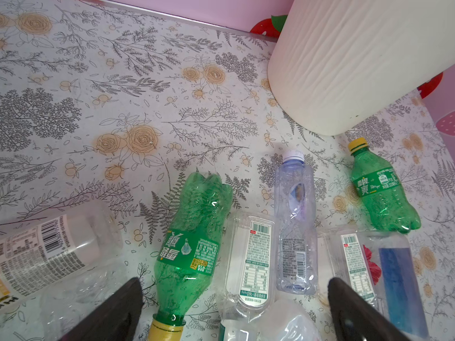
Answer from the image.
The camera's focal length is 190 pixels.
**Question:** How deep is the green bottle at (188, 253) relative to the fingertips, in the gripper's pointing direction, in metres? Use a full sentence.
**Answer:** In the gripper's forward direction, the gap from the tips to the green bottle at (188, 253) measures 0.073 metres.

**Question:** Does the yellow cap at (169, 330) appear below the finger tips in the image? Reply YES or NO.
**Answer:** YES.

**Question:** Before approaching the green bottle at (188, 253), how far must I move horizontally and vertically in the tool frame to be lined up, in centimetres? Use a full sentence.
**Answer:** To center the green bottle at (188, 253) on the tool axis, the gripper moves 4.4 centimetres to the left and 5.3 centimetres down.

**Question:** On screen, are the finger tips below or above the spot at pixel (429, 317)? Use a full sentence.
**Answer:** The finger tips appear above the spot at pixel (429, 317) in the camera image.

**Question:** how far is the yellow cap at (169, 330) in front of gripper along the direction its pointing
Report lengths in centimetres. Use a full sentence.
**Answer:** Along where the gripper points, the separation between its tips and the yellow cap at (169, 330) is 3.7 centimetres.

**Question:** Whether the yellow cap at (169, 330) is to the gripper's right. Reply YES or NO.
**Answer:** NO

